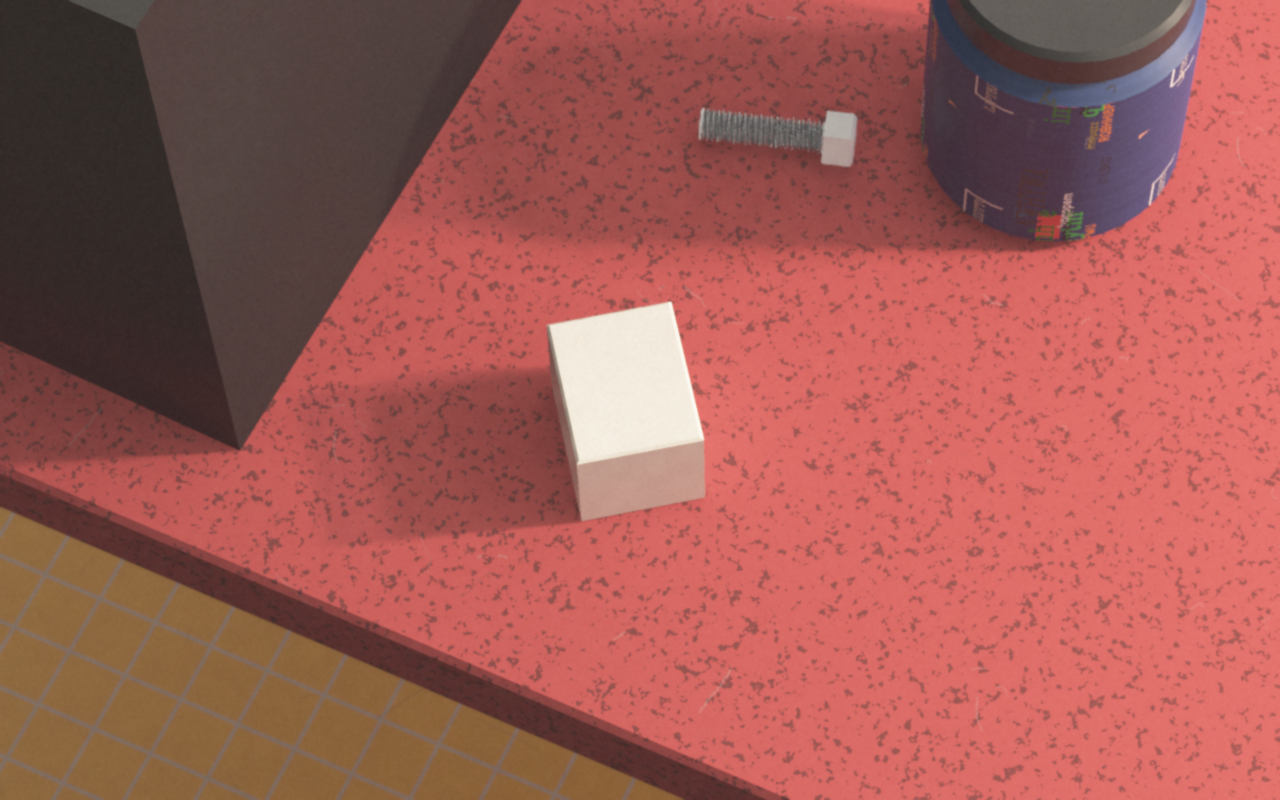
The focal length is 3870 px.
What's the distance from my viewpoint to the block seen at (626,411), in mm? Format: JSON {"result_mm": 1081}
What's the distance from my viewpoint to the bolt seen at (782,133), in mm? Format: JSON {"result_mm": 1154}
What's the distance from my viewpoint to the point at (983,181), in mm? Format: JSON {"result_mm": 1123}
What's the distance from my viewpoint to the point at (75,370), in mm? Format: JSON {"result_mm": 1129}
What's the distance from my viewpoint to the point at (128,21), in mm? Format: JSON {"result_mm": 927}
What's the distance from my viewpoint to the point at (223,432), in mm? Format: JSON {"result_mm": 1114}
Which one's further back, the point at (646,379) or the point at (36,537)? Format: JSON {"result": "point at (36,537)"}
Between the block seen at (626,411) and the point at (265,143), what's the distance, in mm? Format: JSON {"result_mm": 128}
